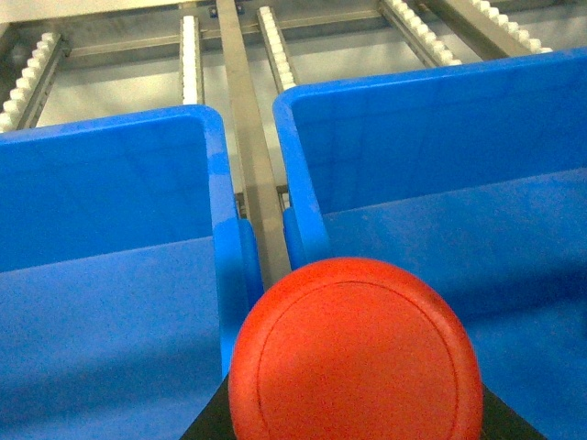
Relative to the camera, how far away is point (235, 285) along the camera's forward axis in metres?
0.193

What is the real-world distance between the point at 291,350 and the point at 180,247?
35.2 cm

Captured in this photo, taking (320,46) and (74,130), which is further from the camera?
(320,46)

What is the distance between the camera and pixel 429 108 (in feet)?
1.075

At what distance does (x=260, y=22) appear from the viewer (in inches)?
30.91

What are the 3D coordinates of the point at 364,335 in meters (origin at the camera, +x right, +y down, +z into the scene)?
(0.011, 0.019, 0.066)

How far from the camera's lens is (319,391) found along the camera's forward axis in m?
0.064

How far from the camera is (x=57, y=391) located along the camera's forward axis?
319 millimetres

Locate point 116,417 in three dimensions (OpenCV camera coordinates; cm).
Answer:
(-15.7, 15.8, 30.6)

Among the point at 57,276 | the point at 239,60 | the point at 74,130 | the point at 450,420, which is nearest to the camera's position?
the point at 450,420

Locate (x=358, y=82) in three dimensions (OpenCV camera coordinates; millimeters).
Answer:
(45, -121, 301)

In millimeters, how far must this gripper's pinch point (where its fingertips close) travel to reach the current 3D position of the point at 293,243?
125

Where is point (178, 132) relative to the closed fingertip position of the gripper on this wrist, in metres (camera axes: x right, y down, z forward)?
(-0.107, -0.099, 0.189)

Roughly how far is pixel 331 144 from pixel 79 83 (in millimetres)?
788

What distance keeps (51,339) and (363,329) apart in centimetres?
38.1

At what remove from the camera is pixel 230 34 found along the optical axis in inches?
27.42

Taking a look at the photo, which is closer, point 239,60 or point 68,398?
point 68,398

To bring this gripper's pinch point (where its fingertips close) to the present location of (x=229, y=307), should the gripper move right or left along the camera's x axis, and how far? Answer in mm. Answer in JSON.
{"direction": "left", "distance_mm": 45}

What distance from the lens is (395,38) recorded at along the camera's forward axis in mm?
905

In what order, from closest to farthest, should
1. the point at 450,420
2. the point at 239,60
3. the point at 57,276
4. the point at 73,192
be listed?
the point at 450,420
the point at 73,192
the point at 57,276
the point at 239,60

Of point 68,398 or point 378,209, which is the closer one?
point 68,398

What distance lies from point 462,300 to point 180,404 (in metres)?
0.276

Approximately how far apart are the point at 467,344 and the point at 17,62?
95.8 cm

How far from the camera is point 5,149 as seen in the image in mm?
273

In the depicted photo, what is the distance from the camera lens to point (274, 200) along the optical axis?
0.415 metres

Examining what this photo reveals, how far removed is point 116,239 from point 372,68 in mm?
803

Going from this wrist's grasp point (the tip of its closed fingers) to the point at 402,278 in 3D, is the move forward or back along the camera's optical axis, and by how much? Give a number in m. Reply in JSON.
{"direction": "back", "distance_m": 0.030}
